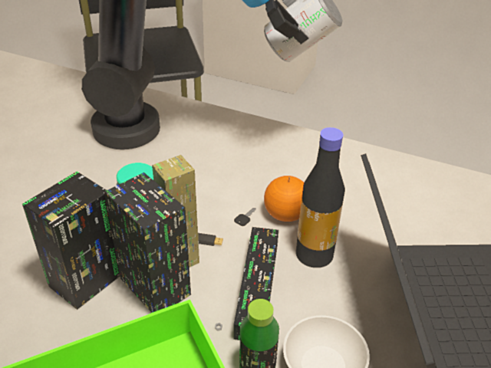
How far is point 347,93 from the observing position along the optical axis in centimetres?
291.3

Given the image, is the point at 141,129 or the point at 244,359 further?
the point at 141,129

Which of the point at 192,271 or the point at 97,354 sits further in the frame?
the point at 192,271

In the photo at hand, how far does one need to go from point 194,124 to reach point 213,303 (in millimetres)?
459

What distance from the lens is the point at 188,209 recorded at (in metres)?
0.788

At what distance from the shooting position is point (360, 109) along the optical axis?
2797mm

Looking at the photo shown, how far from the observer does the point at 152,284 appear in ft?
2.447

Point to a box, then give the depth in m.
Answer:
[256, 272], 0.812 m

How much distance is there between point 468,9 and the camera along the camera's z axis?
3.762 meters

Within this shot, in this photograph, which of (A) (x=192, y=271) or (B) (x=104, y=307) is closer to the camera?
(B) (x=104, y=307)

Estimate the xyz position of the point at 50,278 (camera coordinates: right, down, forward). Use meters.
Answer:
(-0.279, 0.135, 0.805)

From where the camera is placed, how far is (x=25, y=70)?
1316mm

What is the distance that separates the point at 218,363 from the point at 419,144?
2119 millimetres

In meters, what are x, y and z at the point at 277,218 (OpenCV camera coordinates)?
(0.052, 0.056, 0.921)

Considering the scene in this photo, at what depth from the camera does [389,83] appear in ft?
9.838

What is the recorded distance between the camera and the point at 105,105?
103.7cm

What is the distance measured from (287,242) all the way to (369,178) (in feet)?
0.731

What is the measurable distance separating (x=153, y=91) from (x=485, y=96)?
221.4cm
